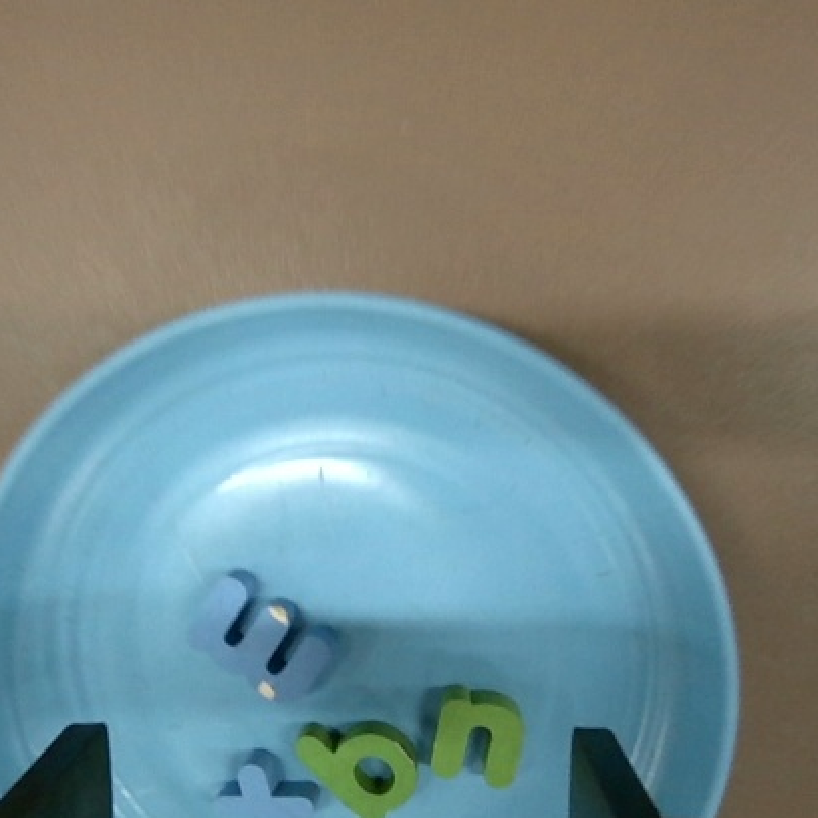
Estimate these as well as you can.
Q1. Robot, how far are your fingertips from the blue plate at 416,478 in millimeters? Roughly is fine.
A1. Approximately 78mm

Q2. Determine whether the gripper is lined up with the small green toy letter at 331,754 to a tolerance of 50mm. Return a boolean.
A2. True

Q3. Approach-axis distance from fingertips to the small green toy letter at 331,754, please. Measure in millimeters. Roughly is fine.
A3. Approximately 50mm

